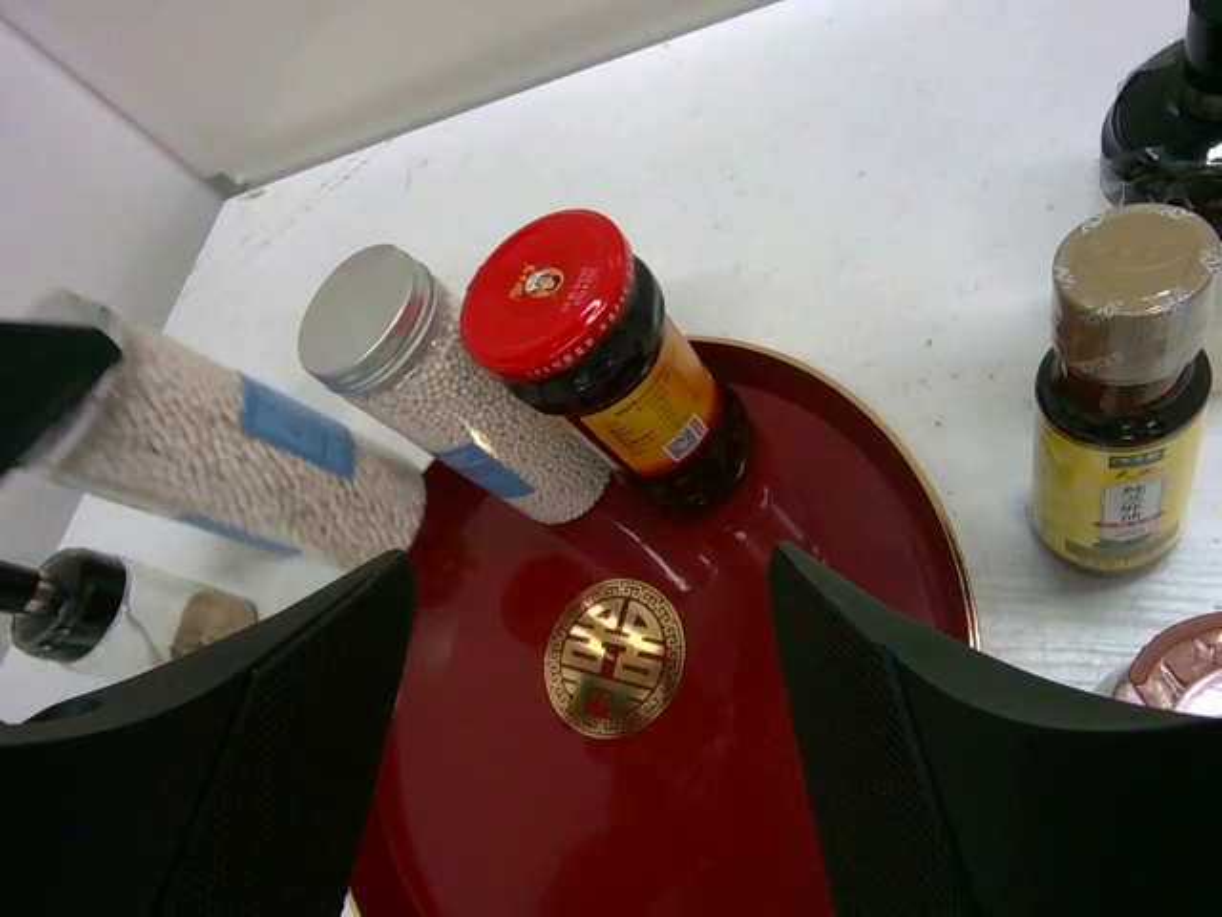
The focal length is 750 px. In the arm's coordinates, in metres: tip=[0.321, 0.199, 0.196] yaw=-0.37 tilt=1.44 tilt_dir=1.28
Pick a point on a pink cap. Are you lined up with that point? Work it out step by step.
Pink cap: at (1175, 671)
Going straight down, the gripper lands at: (830, 726)
Gap right in the picture ≈ 0.097 m
Gap up in the picture ≈ -0.018 m, ignoring height (the point only appears above the landing spot because of the viewpoint)
Picture right, in the arm's axes = (cos(yaw), sin(yaw)) = (cos(-0.37), sin(-0.37)) = (0.932, -0.362)
Picture up, in the arm's axes = (-sin(yaw), cos(yaw)) = (0.362, 0.932)
Move = gap right × picture right + gap up × picture up = 0.097 × (0.932, -0.362) + (-0.018) × (0.362, 0.932) = (0.084, -0.052) m
Target = tip + move = (0.321, 0.199) + (0.084, -0.052) = (0.405, 0.147) m
Length of the move = √(0.084² + (-0.052)²) = 0.099 m
Lined up (within 0.02 m)? 0.099 ≥ 0.02, so no
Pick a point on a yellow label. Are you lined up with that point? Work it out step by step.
Yellow label: at (1074, 491)
Going straight down, the gripper lands at: (830, 726)
Gap right in the picture ≈ 0.096 m
Gap up in the picture ≈ 0.041 m
Picture right, in the arm's axes = (cos(yaw), sin(yaw)) = (cos(-0.37), sin(-0.37)) = (0.932, -0.362)
Picture up, in the arm's axes = (-sin(yaw), cos(yaw)) = (0.362, 0.932)
Move = gap right × picture right + gap up × picture up = 0.096 × (0.932, -0.362) + 0.041 × (0.362, 0.932) = (0.104, 0.003) m
Target = tip + move = (0.321, 0.199) + (0.104, 0.003) = (0.425, 0.202) m
Length of the move = √(0.104² + 0.003²) = 0.104 m
Lined up (within 0.02 m)? 0.104 ≥ 0.02, so no
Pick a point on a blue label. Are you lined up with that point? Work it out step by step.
Blue label: at (298, 425)
Going straight down, the gripper lands at: (830, 726)
Gap right in the picture ≈ -0.148 m
Gap up in the picture ≈ 0.101 m
Picture right, in the arm's axes = (cos(yaw), sin(yaw)) = (cos(-0.37), sin(-0.37)) = (0.932, -0.362)
Picture up, in the arm's axes = (-sin(yaw), cos(yaw)) = (0.362, 0.932)
Move = gap right × picture right + gap up × picture up = -0.148 × (0.932, -0.362) + 0.101 × (0.362, 0.932) = (-0.101, 0.148) m
Target = tip + move = (0.321, 0.199) + (-0.101, 0.148) = (0.220, 0.347) m
Length of the move = √((-0.101)² + 0.148²) = 0.179 m
Lined up (within 0.02 m)? 0.179 ≥ 0.02, so no
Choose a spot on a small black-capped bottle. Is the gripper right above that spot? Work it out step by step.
Small black-capped bottle: at (79, 604)
Going straight down, the gripper lands at: (830, 726)
Gap right in the picture ≈ -0.343 m
Gap up in the picture ≈ 0.077 m
Picture right, in the arm's axes = (cos(yaw), sin(yaw)) = (cos(-0.37), sin(-0.37)) = (0.932, -0.362)
Picture up, in the arm's axes = (-sin(yaw), cos(yaw)) = (0.362, 0.932)
Move = gap right × picture right + gap up × picture up = -0.343 × (0.932, -0.362) + 0.077 × (0.362, 0.932) = (-0.292, 0.196) m
Target = tip + move = (0.321, 0.199) + (-0.292, 0.196) = (0.029, 0.395) m
Length of the move = √((-0.292)² + 0.196²) = 0.352 m
Lined up (within 0.02 m)? 0.352 ≥ 0.02, so no
